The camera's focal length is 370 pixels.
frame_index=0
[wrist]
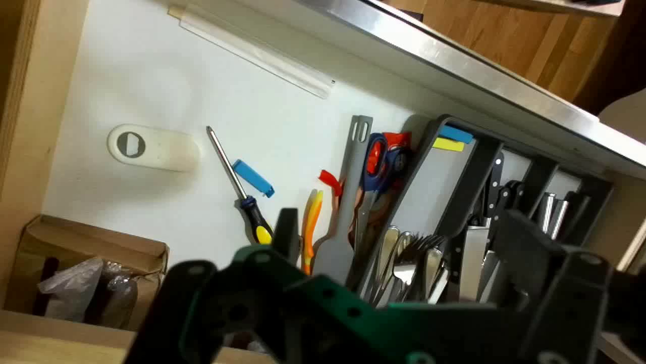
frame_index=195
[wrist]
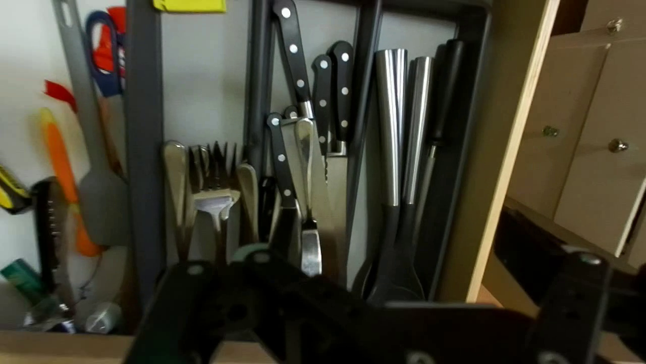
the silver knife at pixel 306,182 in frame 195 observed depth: 416 mm
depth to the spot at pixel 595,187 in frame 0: 586 mm
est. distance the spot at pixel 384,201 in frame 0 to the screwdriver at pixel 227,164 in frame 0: 219 mm
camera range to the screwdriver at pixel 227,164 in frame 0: 464 mm
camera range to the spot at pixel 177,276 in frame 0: 104 mm
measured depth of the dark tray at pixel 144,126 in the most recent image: 373 mm
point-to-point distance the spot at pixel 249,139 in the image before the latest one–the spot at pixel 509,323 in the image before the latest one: 411 mm
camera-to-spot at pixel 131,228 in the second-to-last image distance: 466 mm
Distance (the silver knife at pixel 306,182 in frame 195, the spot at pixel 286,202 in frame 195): 33 mm
